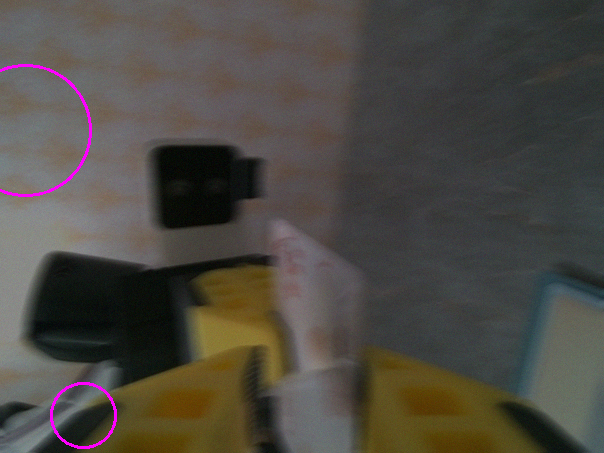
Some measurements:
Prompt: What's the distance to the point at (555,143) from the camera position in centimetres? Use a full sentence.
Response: In this image, the depth of the point at (555,143) is roughly 25 centimetres.

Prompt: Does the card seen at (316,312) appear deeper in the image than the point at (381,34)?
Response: No

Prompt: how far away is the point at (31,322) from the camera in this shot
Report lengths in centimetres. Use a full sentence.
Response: The camera sees the point at (31,322) at a depth of 22 centimetres.

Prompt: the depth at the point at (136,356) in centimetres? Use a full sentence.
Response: In camera coordinates, the point at (136,356) has a depth of 17 centimetres.

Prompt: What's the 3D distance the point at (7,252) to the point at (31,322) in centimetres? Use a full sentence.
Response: Measured in 3D, the distance from the point at (7,252) to the point at (31,322) is 53 centimetres.

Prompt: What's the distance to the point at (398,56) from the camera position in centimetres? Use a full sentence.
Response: Relative to the camera, the point at (398,56) sits at a depth of 46 centimetres.

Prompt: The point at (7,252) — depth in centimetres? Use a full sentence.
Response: Measured from the camera, the point at (7,252) is 62 centimetres away.

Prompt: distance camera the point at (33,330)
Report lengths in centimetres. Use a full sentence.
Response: The point at (33,330) has a depth from the camera of 22 centimetres.

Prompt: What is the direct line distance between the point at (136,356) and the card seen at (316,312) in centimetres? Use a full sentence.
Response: Between the point at (136,356) and the card seen at (316,312), the distance is 12 centimetres.

